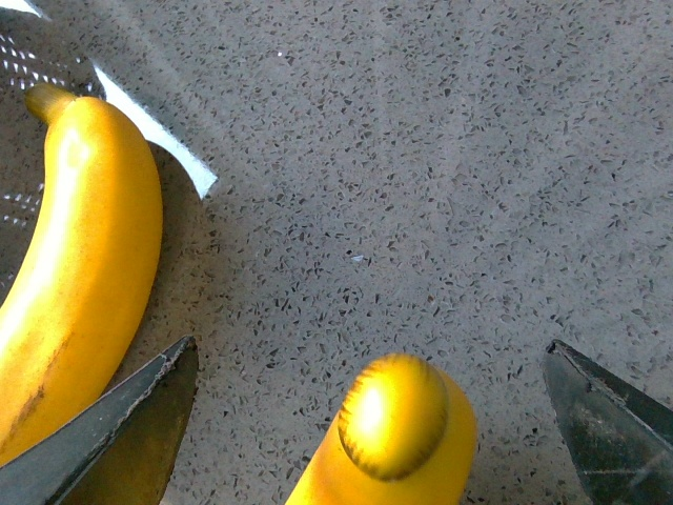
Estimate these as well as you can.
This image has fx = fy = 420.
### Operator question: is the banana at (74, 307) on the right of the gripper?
No

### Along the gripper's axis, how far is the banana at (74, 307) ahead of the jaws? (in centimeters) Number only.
3.3

